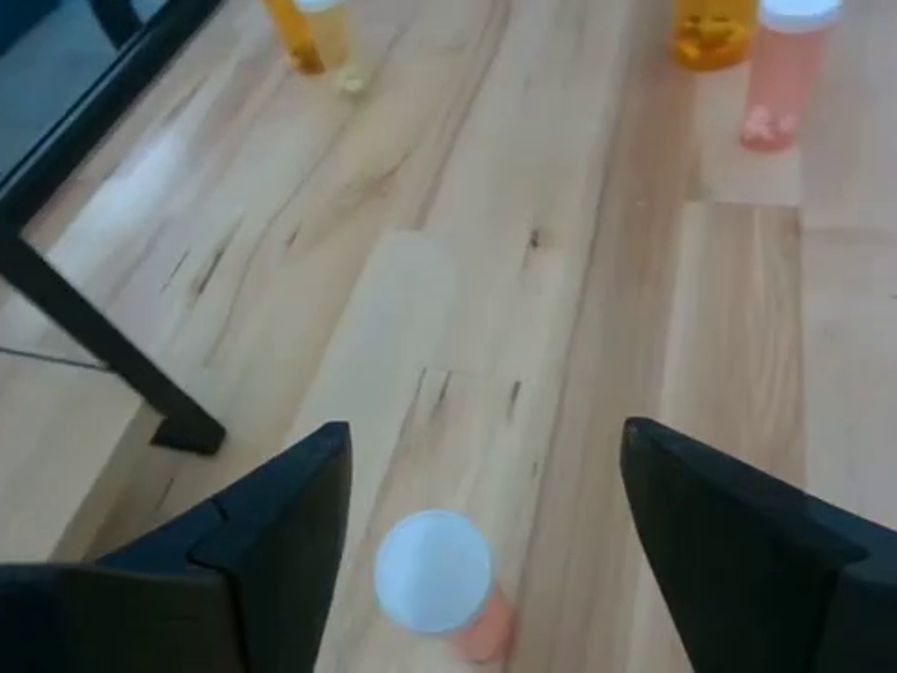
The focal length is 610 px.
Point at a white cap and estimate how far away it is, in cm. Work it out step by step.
Pixel: (434, 571)
Opposite edges: (424, 511), (442, 633)
Span in the image = sqrt((442 - 424)**2 + (633 - 511)**2) = 123 px
True span ~ 2.6 cm
Distance from the camera = focal length * true span / span in the image = 610 * 2.6 / 123 = 12.9 cm
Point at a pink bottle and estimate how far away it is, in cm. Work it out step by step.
Pixel: (783, 86)
Opposite edges: (752, 68), (815, 78)
Span in the image = sqrt((815 - 752)**2 + (78 - 68)**2) = 64 px
True span ~ 2.4 cm
Distance from the camera = focal length * true span / span in the image = 610 * 2.4 / 64 = 22.9 cm
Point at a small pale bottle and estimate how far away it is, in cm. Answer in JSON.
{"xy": [331, 30], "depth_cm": 32.6}
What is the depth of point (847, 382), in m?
0.197
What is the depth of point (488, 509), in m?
0.199
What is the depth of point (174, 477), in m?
0.233
